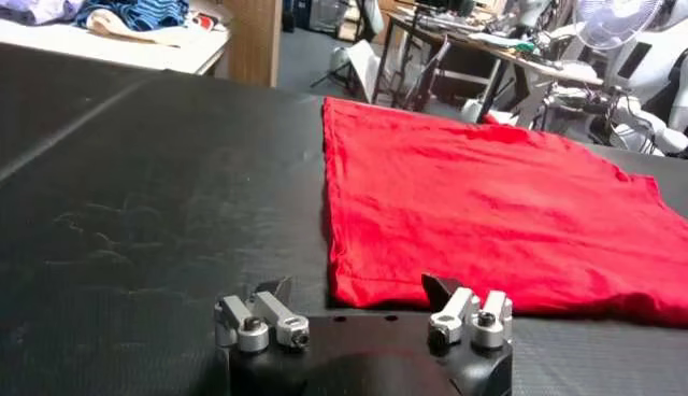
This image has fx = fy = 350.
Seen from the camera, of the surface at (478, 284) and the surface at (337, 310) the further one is the surface at (478, 284).
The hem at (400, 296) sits 10.3 inches from the camera.
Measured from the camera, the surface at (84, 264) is 8.8 inches away.
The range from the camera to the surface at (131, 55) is 23.5 inches.
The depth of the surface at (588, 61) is 63.0 inches.
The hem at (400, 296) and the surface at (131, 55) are 24.1 inches apart.
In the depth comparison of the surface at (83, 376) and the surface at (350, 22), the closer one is the surface at (83, 376).
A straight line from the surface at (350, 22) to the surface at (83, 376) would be 231.0 inches long.
